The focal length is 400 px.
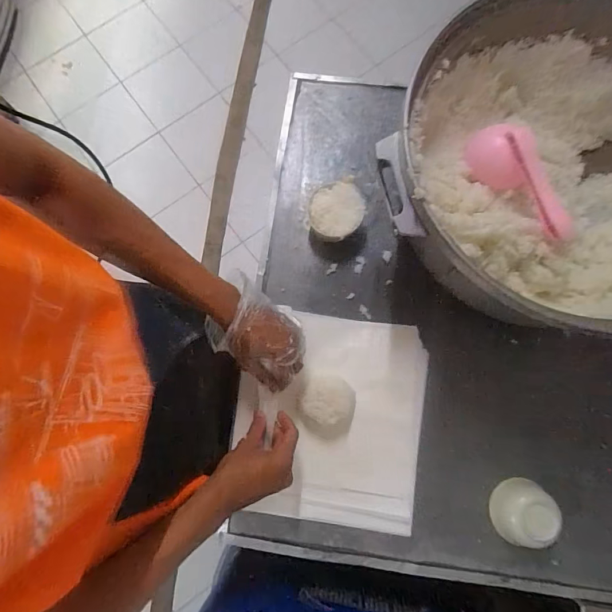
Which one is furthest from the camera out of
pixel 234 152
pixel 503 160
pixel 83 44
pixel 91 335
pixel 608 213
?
pixel 83 44

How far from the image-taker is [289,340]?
0.511 m

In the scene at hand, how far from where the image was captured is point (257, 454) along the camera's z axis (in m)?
0.494

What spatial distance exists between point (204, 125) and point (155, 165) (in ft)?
0.902

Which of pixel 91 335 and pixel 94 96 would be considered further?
pixel 94 96

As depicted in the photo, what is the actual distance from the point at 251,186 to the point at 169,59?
28.88 inches

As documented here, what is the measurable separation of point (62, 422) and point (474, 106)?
0.656 metres

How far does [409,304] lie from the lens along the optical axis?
2.086 ft

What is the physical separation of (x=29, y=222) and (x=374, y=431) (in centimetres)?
50.8

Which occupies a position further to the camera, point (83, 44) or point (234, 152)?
point (83, 44)

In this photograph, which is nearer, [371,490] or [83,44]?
[371,490]

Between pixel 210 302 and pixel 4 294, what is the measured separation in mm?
252

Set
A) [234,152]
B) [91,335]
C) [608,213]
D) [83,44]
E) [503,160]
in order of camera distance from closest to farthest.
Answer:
1. [91,335]
2. [503,160]
3. [608,213]
4. [234,152]
5. [83,44]

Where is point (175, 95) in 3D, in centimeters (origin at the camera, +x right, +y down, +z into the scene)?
(-59.8, -95.9, 180.9)

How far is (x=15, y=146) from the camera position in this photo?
1.181 feet

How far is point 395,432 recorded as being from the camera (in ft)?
1.979

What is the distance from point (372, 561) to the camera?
567mm

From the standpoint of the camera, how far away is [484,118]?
61.1 centimetres

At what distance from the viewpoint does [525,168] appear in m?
0.522

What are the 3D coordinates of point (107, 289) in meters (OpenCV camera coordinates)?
(-0.173, -0.015, 0.344)

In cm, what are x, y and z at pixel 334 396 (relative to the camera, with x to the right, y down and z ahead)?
(4.1, 13.2, 57.5)

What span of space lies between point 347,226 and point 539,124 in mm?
348

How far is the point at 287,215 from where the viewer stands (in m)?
0.677
